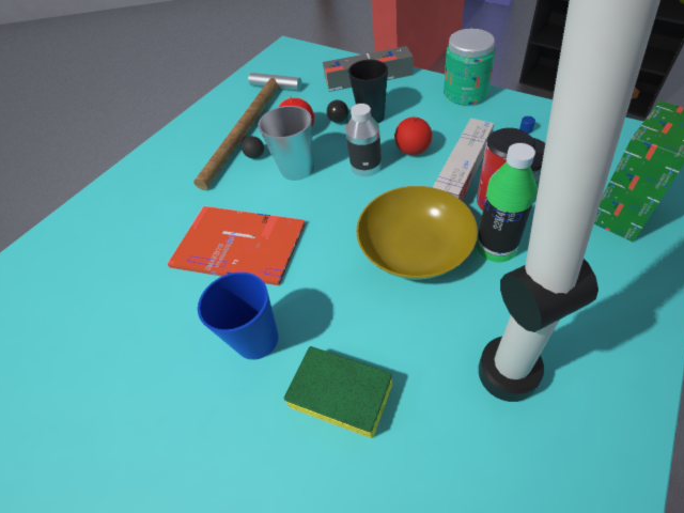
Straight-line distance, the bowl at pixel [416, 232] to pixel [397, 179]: 12.7 centimetres.
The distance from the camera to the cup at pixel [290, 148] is 69.3 centimetres.
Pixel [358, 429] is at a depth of 47.2 centimetres.
